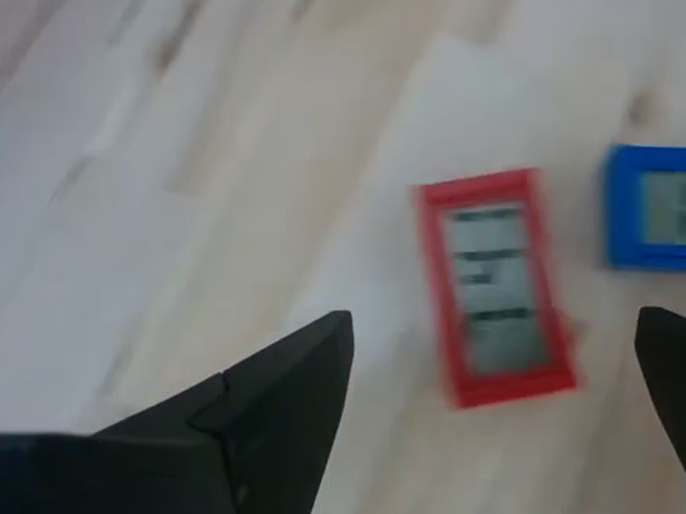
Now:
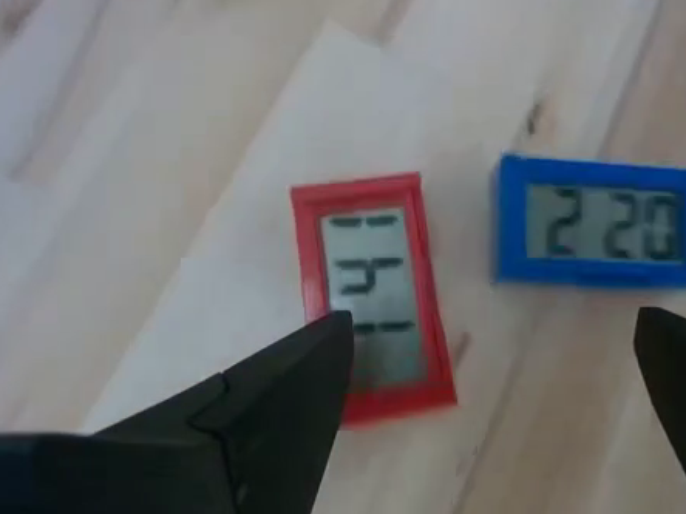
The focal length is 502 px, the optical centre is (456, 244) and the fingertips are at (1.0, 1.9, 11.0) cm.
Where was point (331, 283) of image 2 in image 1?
[452, 274]
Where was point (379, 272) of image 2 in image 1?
[498, 263]
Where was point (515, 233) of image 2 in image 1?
[628, 221]
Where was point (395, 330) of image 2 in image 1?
[515, 317]
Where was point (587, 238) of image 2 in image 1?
out of view
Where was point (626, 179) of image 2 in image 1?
out of view
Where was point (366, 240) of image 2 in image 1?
[485, 233]
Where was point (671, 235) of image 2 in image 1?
out of view
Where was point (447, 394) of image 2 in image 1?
[565, 377]
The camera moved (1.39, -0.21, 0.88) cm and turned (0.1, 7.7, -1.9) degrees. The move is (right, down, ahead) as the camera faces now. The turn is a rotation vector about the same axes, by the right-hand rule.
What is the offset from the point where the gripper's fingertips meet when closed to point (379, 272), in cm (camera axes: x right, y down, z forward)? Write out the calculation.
Match in image 1: (498, 263)
Lens distortion: small
Corrected for the turn = (498, 263) rotated by (-0.1, -7.7, 1.9) degrees = (430, 264)
Shift in x = 430 - 379 = 51 px
Pixels from centre = 430 - 456 = -26 px
Depth = (focal length × move right - pixels from centre × move ahead) / shift = (502 × 1.39 - (-26) × 0.88) / 51 = (697.78 - (-22.88)) / 51 = 720.66 / 51 = 14.1 cm
Right of the camera = (x - centre x) × depth / focal length = (379 - 456) × 14.1 / 502 = -2.2 cm
Down from the camera = (y - centre y) × depth / focal length = (272 - 244) × 14.1 / 502 = 0.8 cm
Offset = (right, down, depth) - fingertips = (-2.2, 0.8, 14.1) - (1.0, 1.9, 11.0) = (-3.2, -1.1, 3.1) cm
Between the fingers? no
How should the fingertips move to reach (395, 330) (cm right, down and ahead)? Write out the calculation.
Match in image 1: (515, 317)
Lens distortion: small
Corrected for the turn = (515, 317) rotated by (-0.1, -7.7, 1.9) degrees = (445, 318)
Shift in x = 445 - 395 = 50 px
Pixels from centre = 445 - 456 = -11 px
Depth = (focal length × move right - pixels from centre × move ahead) / shift = (502 × 1.39 - (-11) × 0.88) / 50 = (697.78 - (-9.68)) / 50 = 707.46 / 50 = 14.1 cm
Right of the camera = (x - centre x) × depth / focal length = (395 - 456) × 14.1 / 502 = -1.7 cm
Down from the camera = (y - centre y) × depth / focal length = (330 - 244) × 14.1 / 502 = 2.4 cm
Offset = (right, down, depth) - fingertips = (-1.7, 2.4, 14.1) - (1.0, 1.9, 11.0) = (-2.7, 0.5, 3.1) cm
Between the fingers? no
